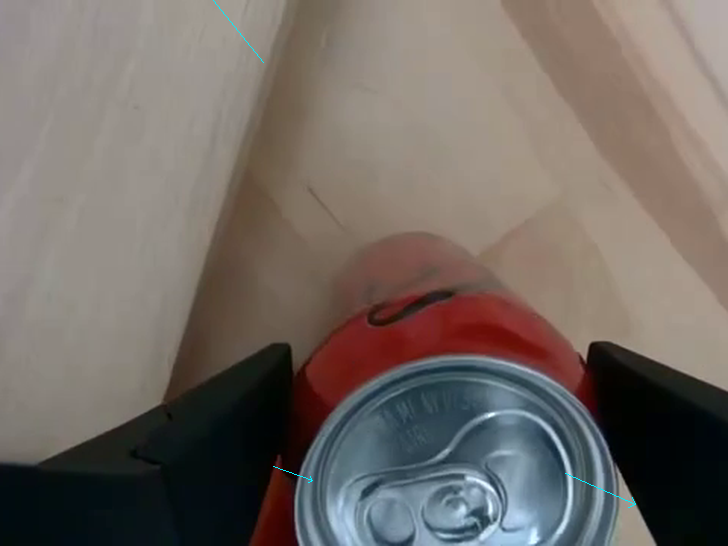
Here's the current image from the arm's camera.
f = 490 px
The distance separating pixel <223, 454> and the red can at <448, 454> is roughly 3.5 centimeters.
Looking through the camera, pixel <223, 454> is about 7.6 centimeters away.
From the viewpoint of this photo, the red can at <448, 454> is 7.8 centimeters away.
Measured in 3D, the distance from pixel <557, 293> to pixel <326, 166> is 10.5 centimeters.
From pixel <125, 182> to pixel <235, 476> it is 10.5 centimeters.
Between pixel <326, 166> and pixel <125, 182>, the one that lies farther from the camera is pixel <326, 166>.
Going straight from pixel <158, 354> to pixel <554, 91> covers 16.7 centimeters.
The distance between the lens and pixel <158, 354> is 16.0 centimeters.
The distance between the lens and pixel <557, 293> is 19.5 centimeters.
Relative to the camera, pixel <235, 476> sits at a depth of 8.0 centimeters.
